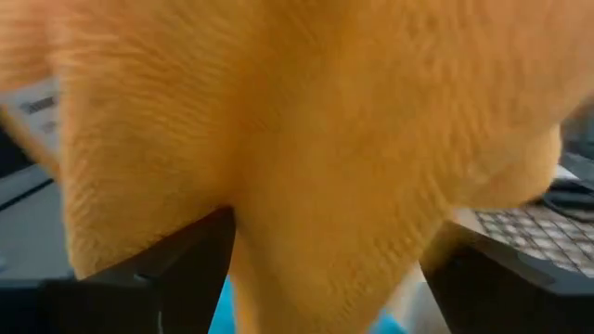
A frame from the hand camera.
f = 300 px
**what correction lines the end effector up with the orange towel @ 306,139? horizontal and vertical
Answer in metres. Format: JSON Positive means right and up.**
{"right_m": -0.008, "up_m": 0.034}

